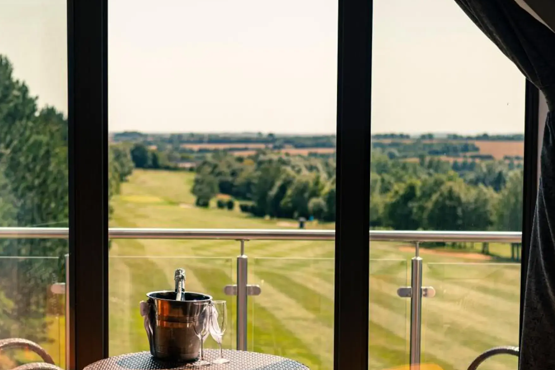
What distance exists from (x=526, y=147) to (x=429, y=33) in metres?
0.60

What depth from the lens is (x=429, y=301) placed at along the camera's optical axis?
11.5 feet

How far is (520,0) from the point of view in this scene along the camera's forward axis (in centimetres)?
326

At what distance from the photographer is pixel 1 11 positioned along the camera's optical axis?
3.39 metres

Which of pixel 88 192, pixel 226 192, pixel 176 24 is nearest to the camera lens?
pixel 88 192

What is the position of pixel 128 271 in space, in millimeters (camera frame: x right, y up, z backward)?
(-658, -379, -3725)

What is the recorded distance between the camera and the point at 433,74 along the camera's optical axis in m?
3.43

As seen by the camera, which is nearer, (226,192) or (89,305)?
(89,305)

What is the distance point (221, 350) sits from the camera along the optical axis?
124 inches

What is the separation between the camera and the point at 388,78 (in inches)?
135

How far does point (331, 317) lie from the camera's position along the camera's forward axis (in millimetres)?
3604

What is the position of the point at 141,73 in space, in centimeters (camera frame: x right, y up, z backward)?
(-66, 54, -413)

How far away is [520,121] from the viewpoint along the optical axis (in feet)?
11.3

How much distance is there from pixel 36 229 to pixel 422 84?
5.43 ft

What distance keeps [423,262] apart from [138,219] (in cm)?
191

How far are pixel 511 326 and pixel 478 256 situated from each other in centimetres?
31

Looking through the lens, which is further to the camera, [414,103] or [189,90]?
[189,90]

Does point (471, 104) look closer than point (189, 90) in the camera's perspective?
Yes

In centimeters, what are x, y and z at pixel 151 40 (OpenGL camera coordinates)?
(-62, 71, -419)

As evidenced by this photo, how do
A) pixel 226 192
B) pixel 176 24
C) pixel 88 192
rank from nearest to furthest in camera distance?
pixel 88 192 < pixel 176 24 < pixel 226 192

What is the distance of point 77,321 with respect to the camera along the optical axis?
11.1 feet

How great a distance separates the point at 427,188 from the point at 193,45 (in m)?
1.58

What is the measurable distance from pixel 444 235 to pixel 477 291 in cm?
26
